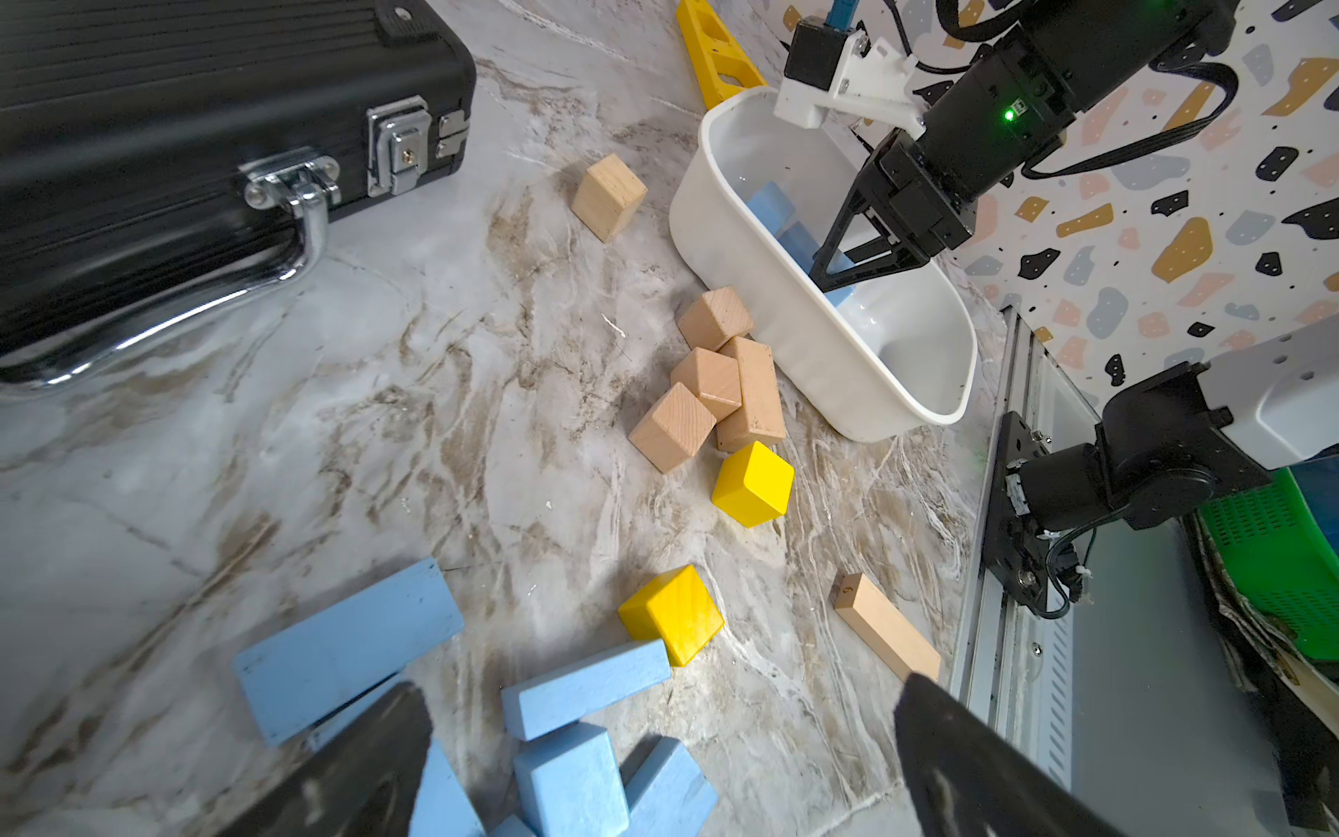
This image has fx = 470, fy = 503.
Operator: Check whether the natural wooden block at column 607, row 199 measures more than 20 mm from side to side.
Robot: yes
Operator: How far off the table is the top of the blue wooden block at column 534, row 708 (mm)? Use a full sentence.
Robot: The top of the blue wooden block at column 534, row 708 is 29 mm above the table.
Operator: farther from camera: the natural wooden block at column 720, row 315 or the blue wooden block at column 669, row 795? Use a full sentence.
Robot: Out of the natural wooden block at column 720, row 315 and the blue wooden block at column 669, row 795, the one further from the camera is the natural wooden block.
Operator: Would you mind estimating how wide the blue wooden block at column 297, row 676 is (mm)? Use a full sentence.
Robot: The blue wooden block at column 297, row 676 measures 28 mm across.
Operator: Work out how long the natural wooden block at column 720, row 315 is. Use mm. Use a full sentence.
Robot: The length of the natural wooden block at column 720, row 315 is about 41 mm.
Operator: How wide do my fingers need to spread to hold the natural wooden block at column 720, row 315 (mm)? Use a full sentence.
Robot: For the natural wooden block at column 720, row 315, the width is 29 mm.
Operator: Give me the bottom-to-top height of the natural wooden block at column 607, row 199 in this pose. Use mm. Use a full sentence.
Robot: As it sits, the natural wooden block at column 607, row 199 is 30 mm tall.
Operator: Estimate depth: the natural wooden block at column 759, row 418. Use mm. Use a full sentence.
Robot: The natural wooden block at column 759, row 418 sits 267 mm from the camera.
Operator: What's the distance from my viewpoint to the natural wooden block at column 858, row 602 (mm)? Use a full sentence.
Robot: The range from the camera to the natural wooden block at column 858, row 602 is 276 mm.
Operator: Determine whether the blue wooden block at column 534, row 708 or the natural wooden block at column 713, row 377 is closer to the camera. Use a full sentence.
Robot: Between the natural wooden block at column 713, row 377 and the blue wooden block at column 534, row 708, the nearer to the camera turns out to be the blue wooden block.
